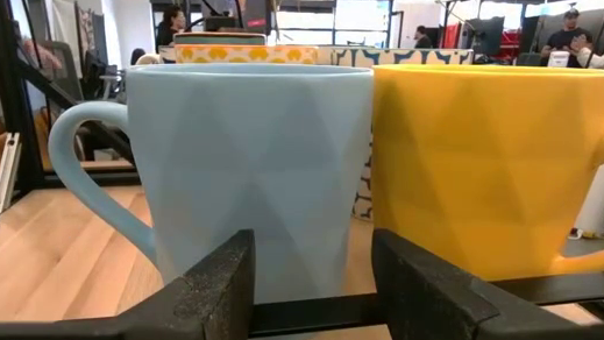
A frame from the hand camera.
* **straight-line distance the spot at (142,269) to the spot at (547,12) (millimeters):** 6500
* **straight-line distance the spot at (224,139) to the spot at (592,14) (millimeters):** 6166
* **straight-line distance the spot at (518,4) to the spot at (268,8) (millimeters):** 5842
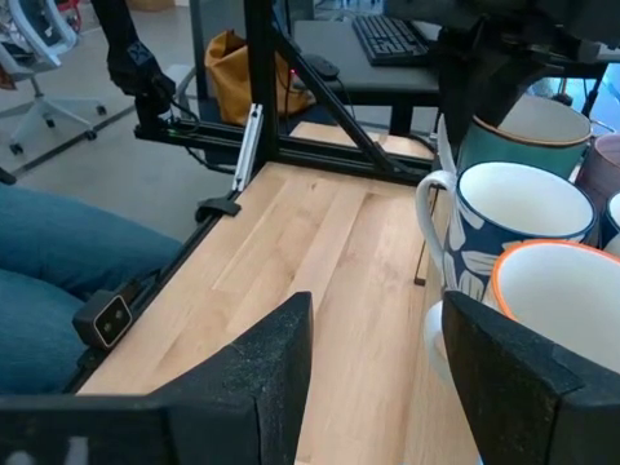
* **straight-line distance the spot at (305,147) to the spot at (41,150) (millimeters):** 2461
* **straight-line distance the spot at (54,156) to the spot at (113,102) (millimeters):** 797
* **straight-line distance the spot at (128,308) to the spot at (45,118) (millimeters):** 3026
